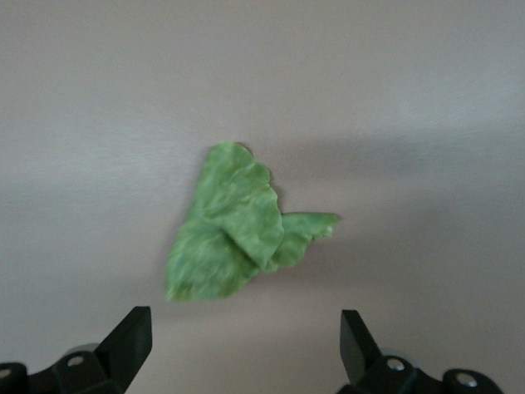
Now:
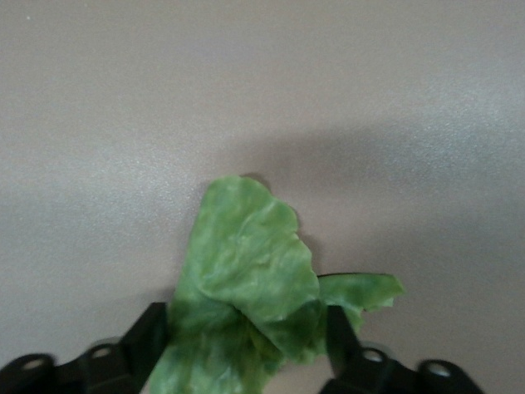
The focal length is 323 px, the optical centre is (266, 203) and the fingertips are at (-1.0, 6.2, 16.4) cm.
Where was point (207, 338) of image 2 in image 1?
[203, 250]
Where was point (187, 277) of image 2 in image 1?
[194, 208]
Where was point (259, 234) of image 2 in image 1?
[243, 182]
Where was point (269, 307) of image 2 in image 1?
[247, 230]
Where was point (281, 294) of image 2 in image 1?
[255, 222]
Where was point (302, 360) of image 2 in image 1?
[268, 267]
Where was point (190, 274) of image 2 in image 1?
[196, 206]
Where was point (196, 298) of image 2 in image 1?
[199, 223]
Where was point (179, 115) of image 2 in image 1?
[190, 97]
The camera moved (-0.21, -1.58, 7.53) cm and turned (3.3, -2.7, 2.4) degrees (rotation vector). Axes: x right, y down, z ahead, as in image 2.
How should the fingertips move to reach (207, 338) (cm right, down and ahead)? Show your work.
In image 1: (203, 250)
Lens distortion: small
Corrected for the turn = (203, 250) rotated by (-3.3, 2.7, -2.4) degrees = (221, 271)
Parallax in y = 271 - 338 = -67 px
Pixels from centre = 271 - 203 = 68 px
Depth = (focal length × move down - pixels from centre × move ahead) / parallax = (323 × (-1.58) - 68 × 7.53) / (-67) = (-510.34 - 512.04) / (-67) = -1022.38 / (-67) = 15.3 cm
Right of the camera = (x - centre x) × depth / focal length = (207 - 266) × 15.3 / 323 = -2.8 cm
Down from the camera = (y - centre y) × depth / focal length = (338 - 203) × 15.3 / 323 = 6.4 cm
From the fingertips = (right, down, depth) - fingertips = (-2.8, 6.4, 15.3) - (-1.0, 6.2, 16.4) = (-1.8, 0.2, -1.1) cm
Is that point where the fingertips would close? yes
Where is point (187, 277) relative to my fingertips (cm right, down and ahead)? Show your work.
In image 1: (194, 208)
Lens distortion: small
Corrected for the turn = (194, 208) rotated by (-3.3, 2.7, -2.4) degrees = (210, 229)
Parallax in y = 229 - 277 = -48 px
Pixels from centre = 229 - 203 = 26 px
Depth = (focal length × move down - pixels from centre × move ahead) / parallax = (323 × (-1.58) - 26 × 7.53) / (-48) = (-510.34 - 195.78) / (-48) = -706.12 / (-48) = 14.7 cm
Right of the camera = (x - centre x) × depth / focal length = (187 - 266) × 14.7 / 323 = -3.6 cm
Down from the camera = (y - centre y) × depth / focal length = (277 - 203) × 14.7 / 323 = 3.4 cm
From the fingertips = (right, down, depth) - fingertips = (-3.6, 3.4, 14.7) - (-1.0, 6.2, 16.4) = (-2.6, -2.8, -1.7) cm
Is that point where the fingertips would close? no
